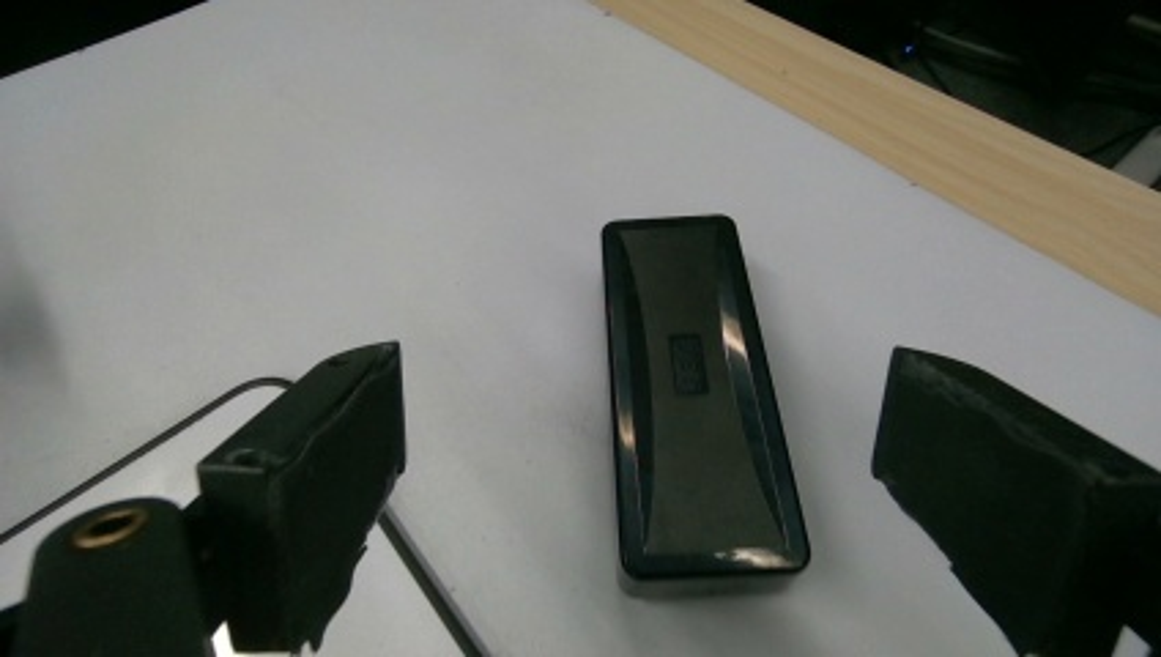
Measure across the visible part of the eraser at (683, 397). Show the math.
True size ~ 4.8 cm
Edges: (611, 402), (772, 392)
Size in the image = sqrt((772 - 611)**2 + (402 - 392)**2) = 161 px
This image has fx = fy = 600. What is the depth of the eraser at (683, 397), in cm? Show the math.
Depth = focal length * true size / size in the image = 600 * 4.8 / 161 = 17.9 cm
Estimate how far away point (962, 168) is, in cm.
26.7
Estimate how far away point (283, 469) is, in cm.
6.1
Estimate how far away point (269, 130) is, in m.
0.311
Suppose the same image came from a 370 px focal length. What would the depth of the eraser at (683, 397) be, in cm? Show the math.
Depth = focal length * true size / size in the image = 370 * 4.8 / 161 = 11.0 cm
